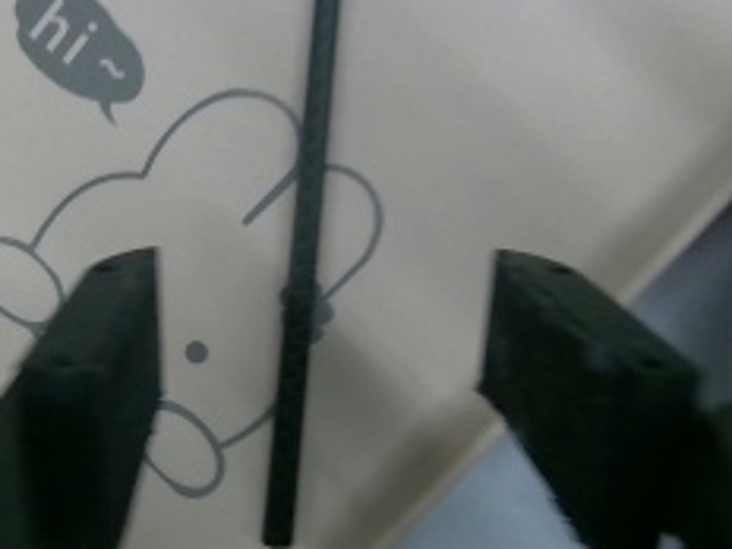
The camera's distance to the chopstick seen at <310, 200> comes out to 14 centimetres.
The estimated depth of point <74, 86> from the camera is 13 centimetres.
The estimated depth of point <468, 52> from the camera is 15 centimetres.
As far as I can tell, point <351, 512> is 14 centimetres from the camera.
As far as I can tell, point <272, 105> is 14 centimetres from the camera.
